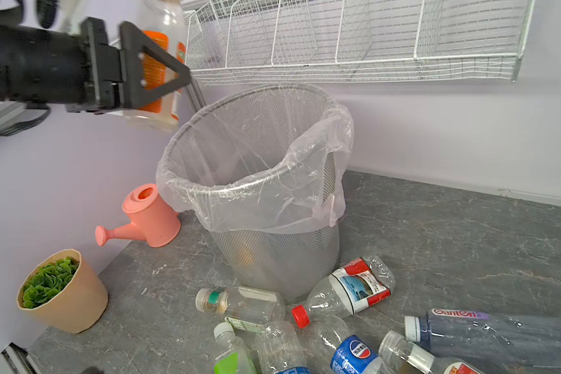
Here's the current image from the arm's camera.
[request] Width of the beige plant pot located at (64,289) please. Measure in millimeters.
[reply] About 166 millimeters across.
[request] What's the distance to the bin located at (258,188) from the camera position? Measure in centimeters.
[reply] Roughly 37.3 centimeters from the viewpoint.
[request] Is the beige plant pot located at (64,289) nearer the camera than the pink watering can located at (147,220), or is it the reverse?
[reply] That would be the beige plant pot.
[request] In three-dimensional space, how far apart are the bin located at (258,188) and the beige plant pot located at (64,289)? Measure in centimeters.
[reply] Best guess: 45.7 centimeters.
